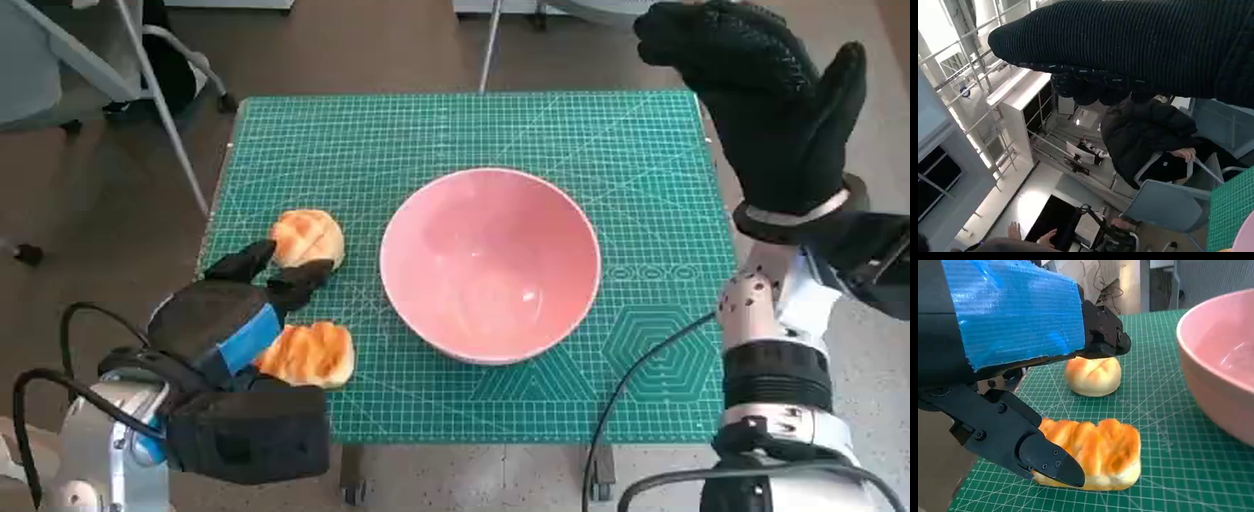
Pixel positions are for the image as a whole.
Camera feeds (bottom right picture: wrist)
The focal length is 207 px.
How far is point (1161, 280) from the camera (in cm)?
121.4
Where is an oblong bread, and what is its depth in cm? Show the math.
Pixel: (1094, 451)
Opposite edges: (1089, 490), (1090, 422)
Apparent span = sqrt((1090 - 1089)^2 + (490 - 422)^2) = 68 px
Real span: about 5.5 cm
Distance from the camera = focal length * real span / apparent span = 207 * 5.5 / 68 = 16.7 cm
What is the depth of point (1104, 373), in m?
0.254
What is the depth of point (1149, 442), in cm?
21.2
